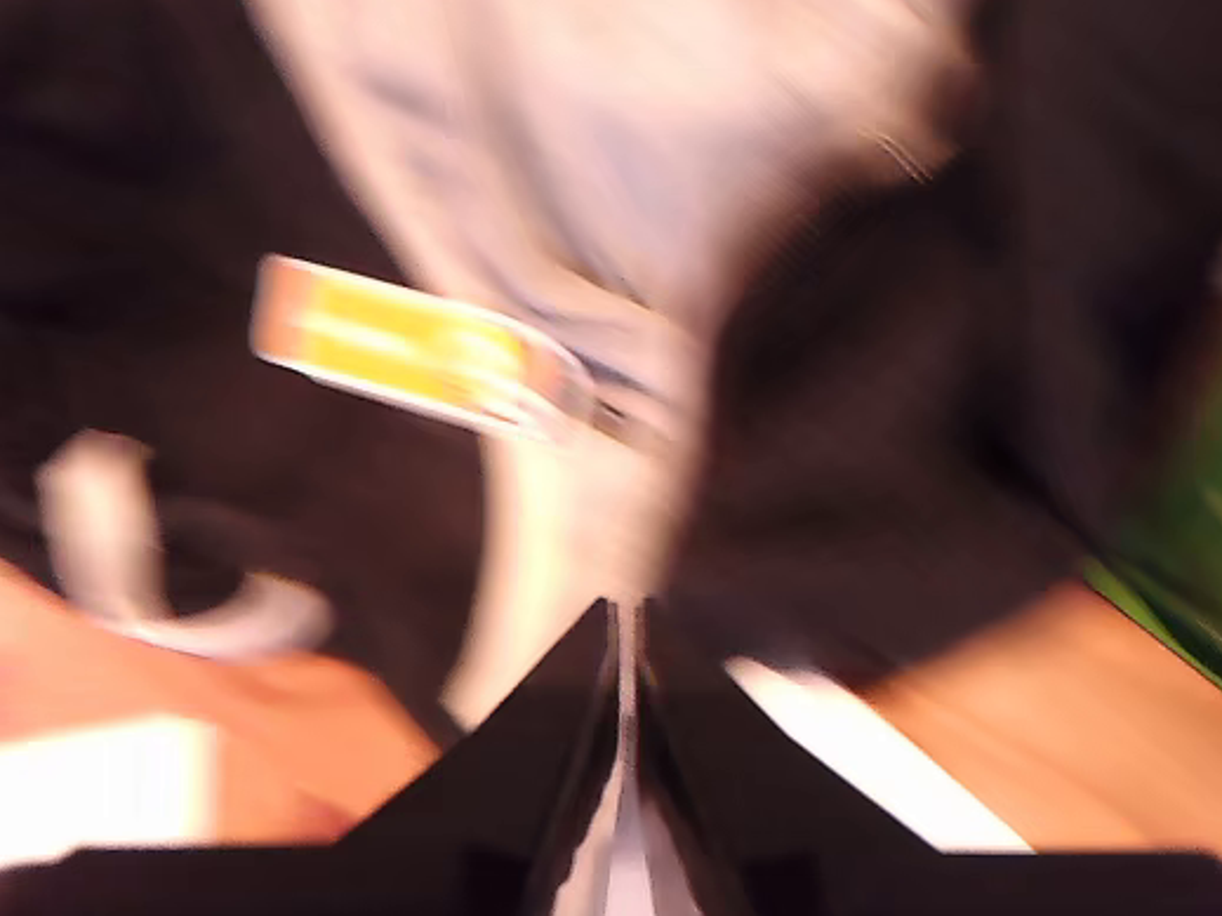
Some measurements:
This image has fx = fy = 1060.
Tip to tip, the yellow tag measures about 0.114 m.
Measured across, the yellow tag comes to 0.037 m.
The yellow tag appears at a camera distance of 0.331 m.
